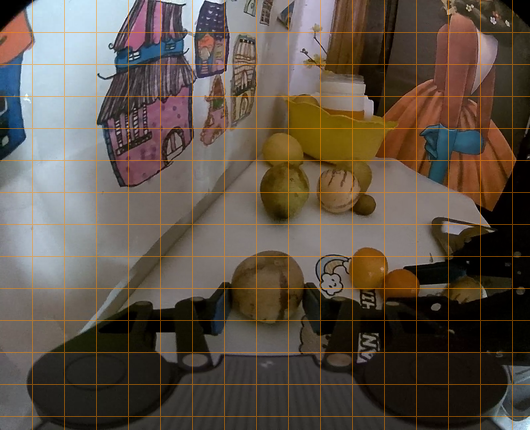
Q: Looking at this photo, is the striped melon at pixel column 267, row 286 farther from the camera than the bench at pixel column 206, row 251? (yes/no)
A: No.
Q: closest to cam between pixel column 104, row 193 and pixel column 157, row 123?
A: When pixel column 104, row 193 and pixel column 157, row 123 are compared by distance to the camera, the closer is pixel column 104, row 193.
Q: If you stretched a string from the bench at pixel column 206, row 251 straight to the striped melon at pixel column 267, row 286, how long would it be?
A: The vector from the bench at pixel column 206, row 251 to the striped melon at pixel column 267, row 286 has a length of 3.3 inches.
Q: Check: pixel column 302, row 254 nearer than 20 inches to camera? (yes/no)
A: Yes.
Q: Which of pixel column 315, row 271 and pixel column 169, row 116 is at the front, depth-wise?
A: In this photo, of pixel column 315, row 271 and pixel column 169, row 116, the one closer to the camera is pixel column 169, row 116.
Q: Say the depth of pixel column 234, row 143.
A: The distance between the lens and pixel column 234, row 143 is 10.0 inches.
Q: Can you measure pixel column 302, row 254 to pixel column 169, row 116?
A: Pixel column 302, row 254 and pixel column 169, row 116 are 6.2 inches apart.
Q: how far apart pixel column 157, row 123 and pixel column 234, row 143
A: distance from pixel column 157, row 123 to pixel column 234, row 143 is roughly 5.2 inches
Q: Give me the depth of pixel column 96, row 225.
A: Looking through the camera, pixel column 96, row 225 is about 4.0 inches away.
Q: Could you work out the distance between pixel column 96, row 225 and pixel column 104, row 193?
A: The distance separating pixel column 96, row 225 and pixel column 104, row 193 is roughly 0.7 inches.
